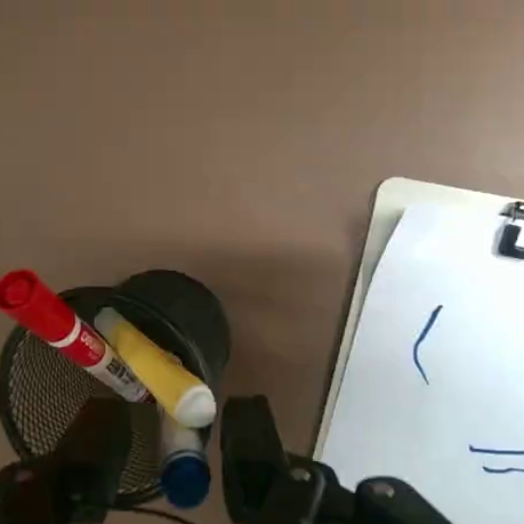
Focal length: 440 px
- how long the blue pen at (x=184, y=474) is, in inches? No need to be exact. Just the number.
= 1
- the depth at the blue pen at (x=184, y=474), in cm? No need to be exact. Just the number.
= 13
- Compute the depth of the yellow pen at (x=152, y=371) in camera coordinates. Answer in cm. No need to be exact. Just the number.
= 17
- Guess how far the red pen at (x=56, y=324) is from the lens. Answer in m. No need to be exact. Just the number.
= 0.15
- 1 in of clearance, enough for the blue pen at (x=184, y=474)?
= yes
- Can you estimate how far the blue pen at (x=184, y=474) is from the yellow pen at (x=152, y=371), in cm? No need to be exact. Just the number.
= 5
